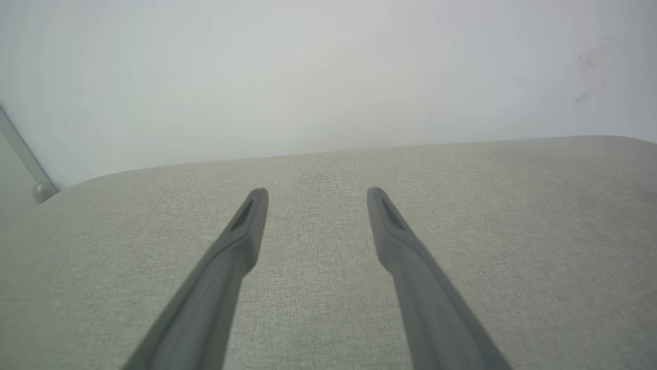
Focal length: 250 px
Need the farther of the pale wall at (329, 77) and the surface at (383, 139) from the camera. surface at (383, 139)
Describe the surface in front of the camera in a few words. a bare, greyish, finely textured surface
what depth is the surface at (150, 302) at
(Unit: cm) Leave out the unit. 19.5
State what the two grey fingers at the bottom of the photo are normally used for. gripping objects
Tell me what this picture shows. Two grey gripper fingers reach over an empty, greyish textured surface with a pale wall behind it.
